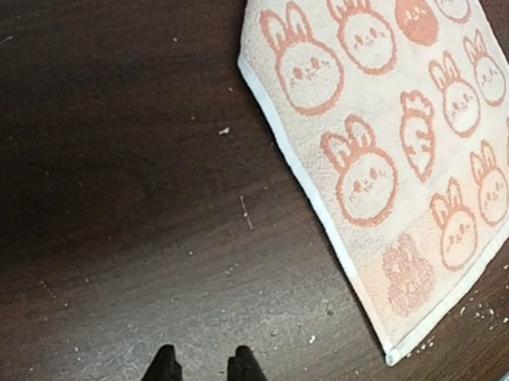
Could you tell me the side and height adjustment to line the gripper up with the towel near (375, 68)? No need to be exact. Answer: Right 11 cm / up 5 cm
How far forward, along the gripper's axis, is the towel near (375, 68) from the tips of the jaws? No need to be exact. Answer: About 17 cm
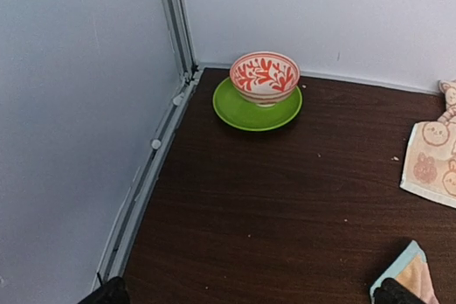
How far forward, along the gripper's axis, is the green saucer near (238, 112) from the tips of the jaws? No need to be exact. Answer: About 40 cm
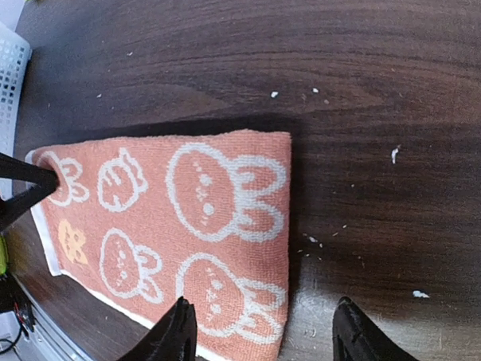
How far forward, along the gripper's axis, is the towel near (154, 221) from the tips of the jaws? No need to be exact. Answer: About 6 cm
